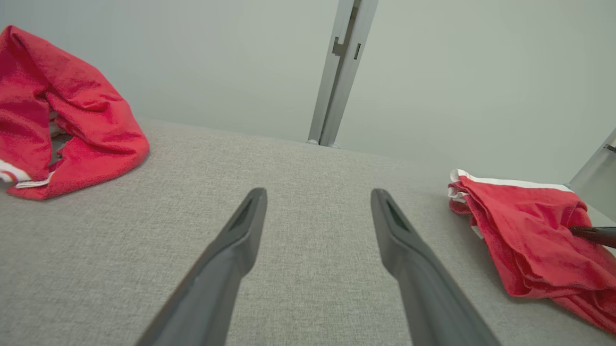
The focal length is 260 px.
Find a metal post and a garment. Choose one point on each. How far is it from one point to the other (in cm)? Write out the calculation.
Metal post: at (344, 68), depth ≈ 62.2 cm
Garment: at (534, 249), depth ≈ 23.4 cm
Difference across the image ≈ 36.3 cm
Depth difference = 62.2 - 23.4 = 38.8 cm
Total distance = sqrt(difference across the image^2 + depth difference^2) = sqrt(36.3^2 + 38.8^2) = 53.1 cm
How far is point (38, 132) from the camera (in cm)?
22.3
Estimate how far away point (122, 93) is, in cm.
58.9
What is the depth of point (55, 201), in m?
0.205
